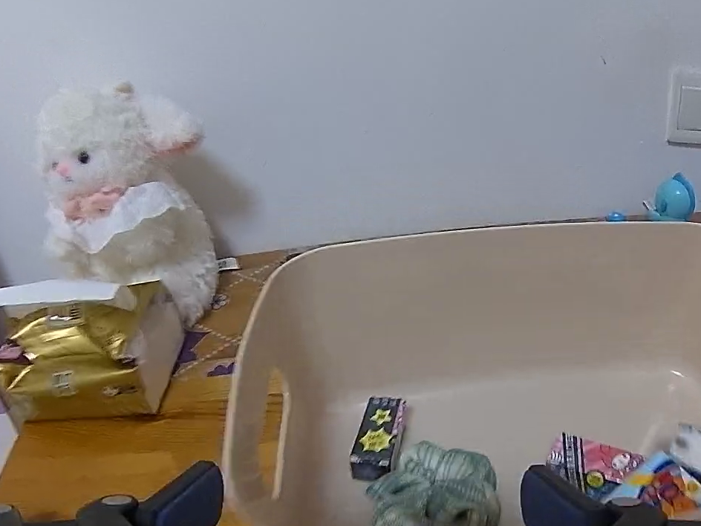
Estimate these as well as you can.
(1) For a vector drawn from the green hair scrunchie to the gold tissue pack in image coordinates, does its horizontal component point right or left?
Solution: Left.
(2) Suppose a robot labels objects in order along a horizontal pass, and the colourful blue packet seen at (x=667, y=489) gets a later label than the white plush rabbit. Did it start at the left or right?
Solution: Left.
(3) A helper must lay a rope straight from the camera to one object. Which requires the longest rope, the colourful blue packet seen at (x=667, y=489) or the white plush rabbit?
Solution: The white plush rabbit.
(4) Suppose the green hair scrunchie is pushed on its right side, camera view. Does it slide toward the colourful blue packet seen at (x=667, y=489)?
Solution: No.
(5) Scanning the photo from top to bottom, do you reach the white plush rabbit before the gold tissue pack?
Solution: Yes.
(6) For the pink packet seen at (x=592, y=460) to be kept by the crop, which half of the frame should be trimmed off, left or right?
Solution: Left.
